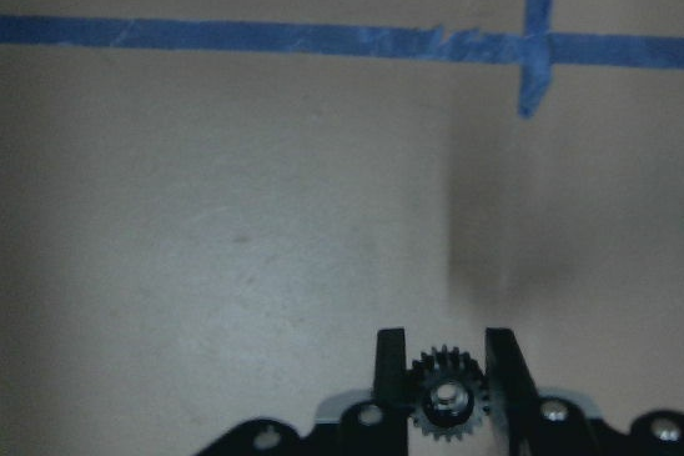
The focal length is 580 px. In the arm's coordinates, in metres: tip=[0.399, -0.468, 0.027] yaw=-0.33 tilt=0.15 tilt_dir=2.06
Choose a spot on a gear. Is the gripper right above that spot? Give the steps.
Gear: at (447, 377)
Spot straight below the gripper: (444, 365)
Error right in the image ≈ 0.002 m
Error up in the image ≈ 0.001 m
Image right, in the arm's axes = (cos(yaw), sin(yaw)) = (cos(-0.33), sin(-0.33)) = (0.946, -0.324)
Image up, in the arm's axes = (-sin(yaw), cos(yaw)) = (0.324, 0.946)
Move = error right × image right + error up × image up = 0.002 × (0.946, -0.324) + 0.001 × (0.324, 0.946) = (0.002, 0.000) m
Goal = tip + move = (0.399, -0.468) + (0.002, 0.000) = (0.401, -0.468) m
Length of the move = √(0.002² + 0.000²) = 0.002 m
Lined up (within 0.02 m)? 0.002 < 0.02, so yes
